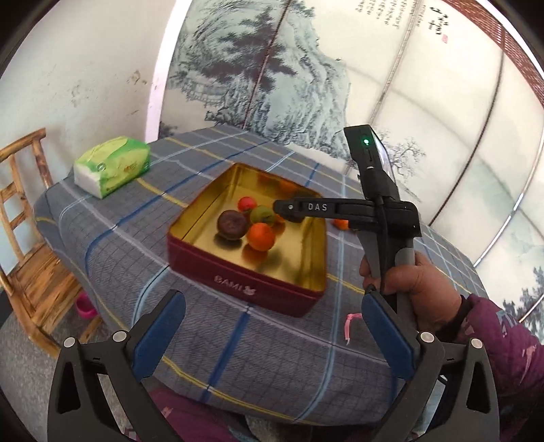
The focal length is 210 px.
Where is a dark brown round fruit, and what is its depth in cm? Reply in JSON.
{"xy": [233, 224], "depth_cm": 27.5}
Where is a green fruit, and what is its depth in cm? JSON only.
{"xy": [261, 214], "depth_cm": 30.5}
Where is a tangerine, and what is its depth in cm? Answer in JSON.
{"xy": [261, 237], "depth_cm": 27.0}
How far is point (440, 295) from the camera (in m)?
0.139
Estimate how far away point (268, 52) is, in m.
0.624
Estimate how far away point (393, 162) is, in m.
0.756
